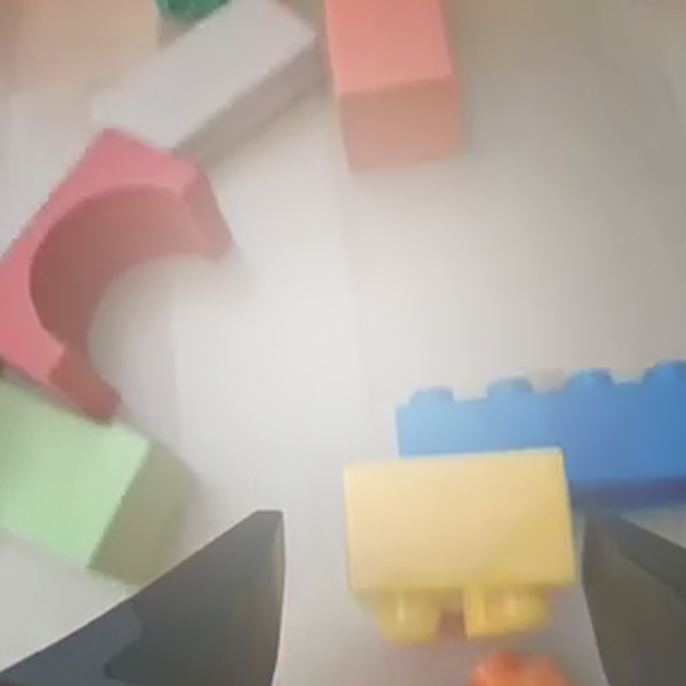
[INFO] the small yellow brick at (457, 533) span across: 0.032 meters.
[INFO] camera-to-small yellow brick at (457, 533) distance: 0.106 meters.
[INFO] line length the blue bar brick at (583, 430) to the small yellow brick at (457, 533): 0.049 meters.
